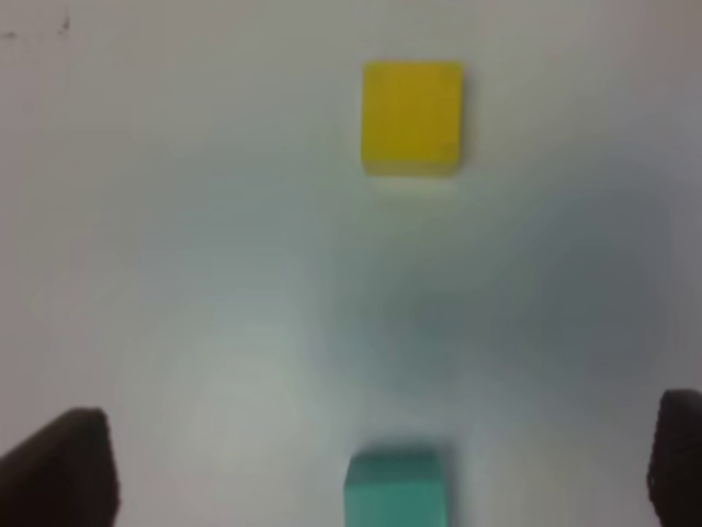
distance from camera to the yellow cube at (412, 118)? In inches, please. 10.7
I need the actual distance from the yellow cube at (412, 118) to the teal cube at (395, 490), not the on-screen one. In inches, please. 5.9
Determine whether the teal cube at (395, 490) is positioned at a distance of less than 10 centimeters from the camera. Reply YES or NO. NO.
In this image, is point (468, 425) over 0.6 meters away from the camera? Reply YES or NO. NO.
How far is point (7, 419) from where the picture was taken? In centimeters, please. 29.2
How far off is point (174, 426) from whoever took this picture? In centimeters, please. 29.0
